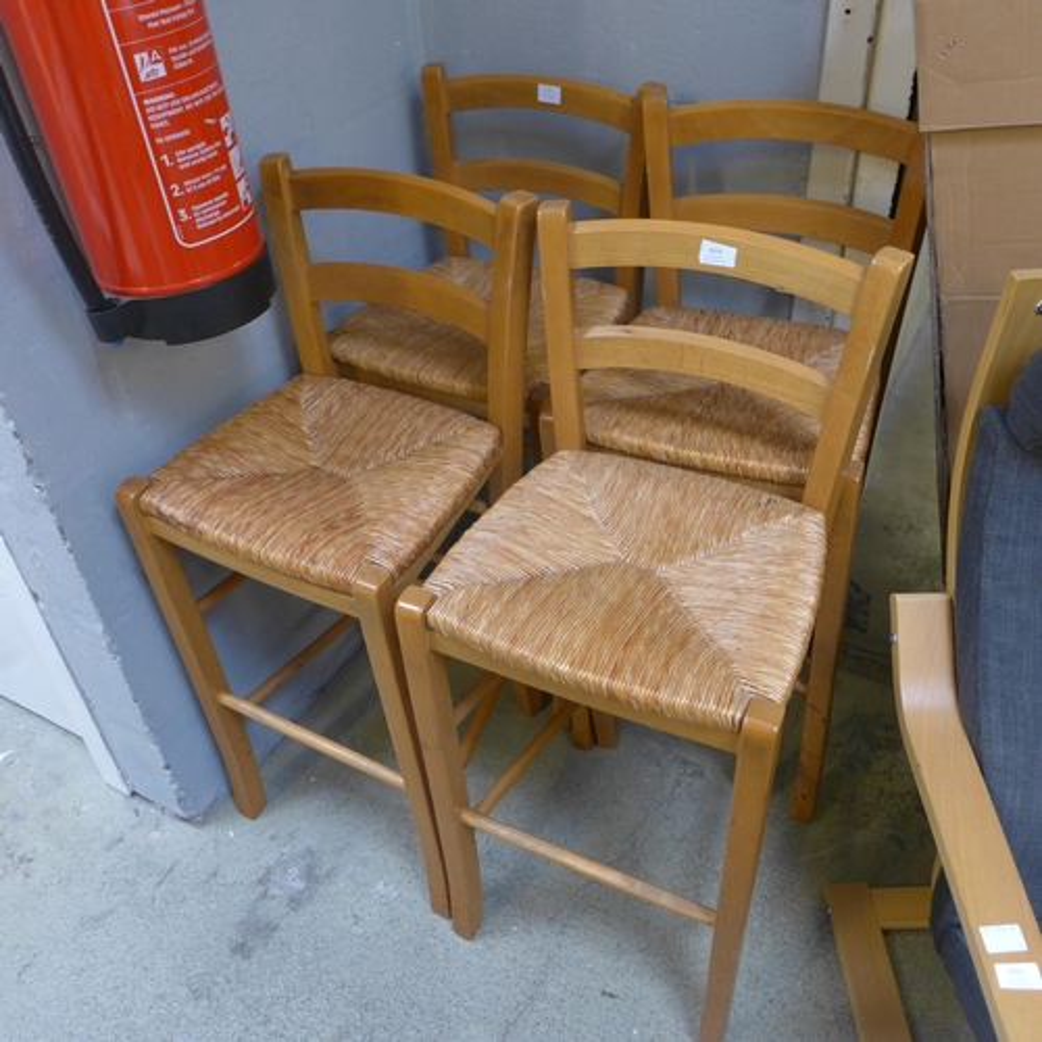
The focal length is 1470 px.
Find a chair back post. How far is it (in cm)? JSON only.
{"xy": [509, 332], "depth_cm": 174.2}
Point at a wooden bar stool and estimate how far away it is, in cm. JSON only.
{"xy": [649, 565], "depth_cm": 163.1}
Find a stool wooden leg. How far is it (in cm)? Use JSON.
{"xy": [399, 720], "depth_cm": 173.9}
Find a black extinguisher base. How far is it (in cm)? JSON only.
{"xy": [190, 309], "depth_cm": 158.2}
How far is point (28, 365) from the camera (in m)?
1.632
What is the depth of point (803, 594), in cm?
157.1
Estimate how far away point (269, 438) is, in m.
1.842
